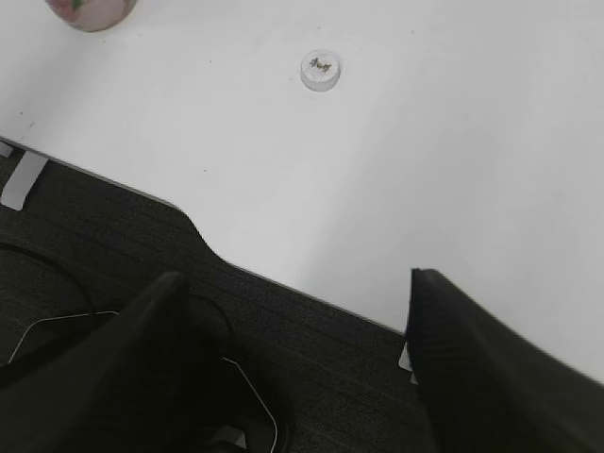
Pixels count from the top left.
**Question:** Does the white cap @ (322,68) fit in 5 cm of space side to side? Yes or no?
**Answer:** Yes.

